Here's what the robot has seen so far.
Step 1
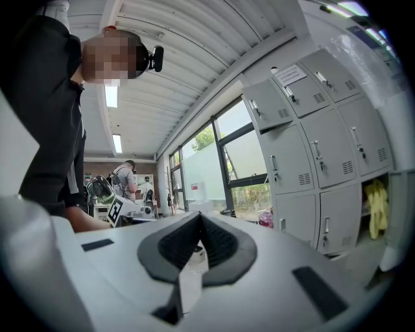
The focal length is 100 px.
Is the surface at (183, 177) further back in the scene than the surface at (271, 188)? yes
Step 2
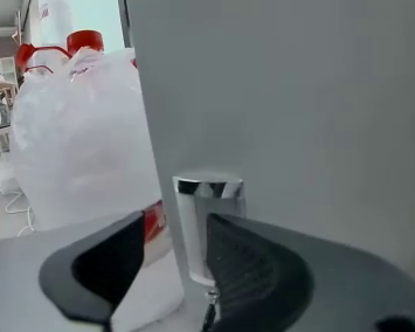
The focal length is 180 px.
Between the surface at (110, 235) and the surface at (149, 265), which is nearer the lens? surface at (110, 235)
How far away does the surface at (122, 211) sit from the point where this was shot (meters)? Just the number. 0.21
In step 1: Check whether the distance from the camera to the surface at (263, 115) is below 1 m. yes
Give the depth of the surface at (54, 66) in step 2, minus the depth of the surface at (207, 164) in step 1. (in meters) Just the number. -2.26
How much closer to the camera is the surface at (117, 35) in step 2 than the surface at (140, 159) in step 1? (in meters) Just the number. 2.89
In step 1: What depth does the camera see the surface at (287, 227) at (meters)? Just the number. 0.50
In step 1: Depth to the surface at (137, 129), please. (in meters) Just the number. 2.52
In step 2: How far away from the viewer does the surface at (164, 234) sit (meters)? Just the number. 0.26
